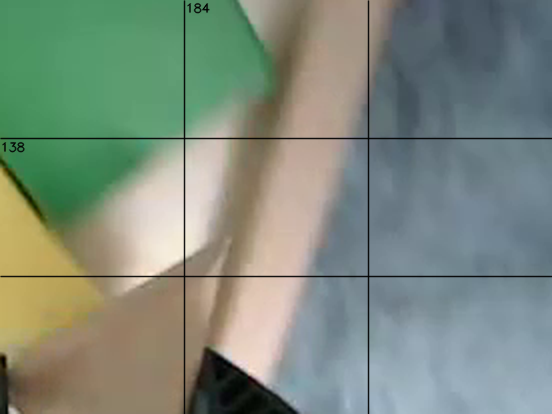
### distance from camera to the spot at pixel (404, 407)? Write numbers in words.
six inches

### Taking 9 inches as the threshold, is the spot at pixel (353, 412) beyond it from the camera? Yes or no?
no

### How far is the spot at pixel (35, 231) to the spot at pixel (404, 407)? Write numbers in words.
three inches

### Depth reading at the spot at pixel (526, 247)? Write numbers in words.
six inches

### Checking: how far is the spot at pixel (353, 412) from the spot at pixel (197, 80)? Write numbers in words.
three inches

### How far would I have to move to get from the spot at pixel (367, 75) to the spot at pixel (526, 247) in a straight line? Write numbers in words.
two inches

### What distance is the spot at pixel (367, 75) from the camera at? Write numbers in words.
five inches

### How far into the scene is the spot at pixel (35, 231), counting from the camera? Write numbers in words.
five inches

